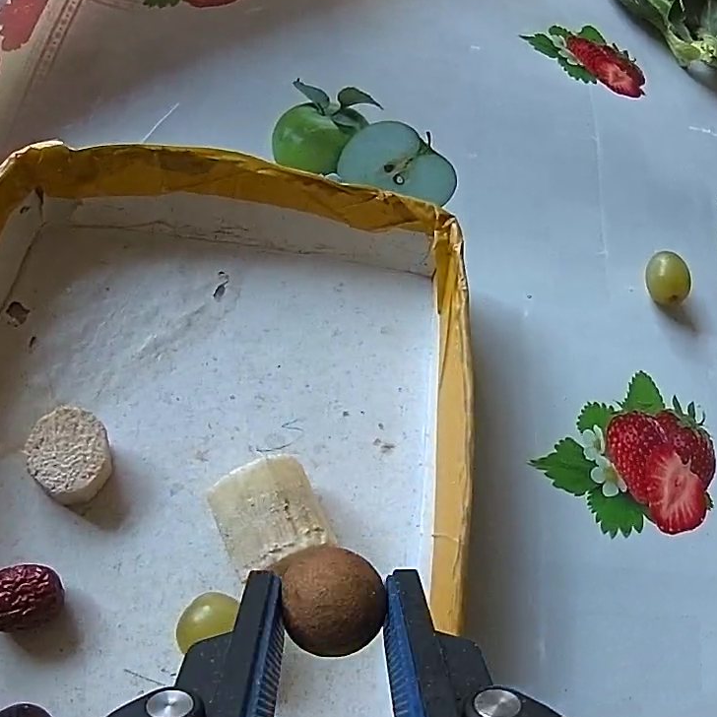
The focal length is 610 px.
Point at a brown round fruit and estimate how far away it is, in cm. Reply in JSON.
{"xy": [336, 602], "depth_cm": 11.0}
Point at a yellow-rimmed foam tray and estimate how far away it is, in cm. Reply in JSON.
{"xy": [231, 308], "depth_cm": 23.4}
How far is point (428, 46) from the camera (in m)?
0.290
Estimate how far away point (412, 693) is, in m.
0.084
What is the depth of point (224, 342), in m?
0.228
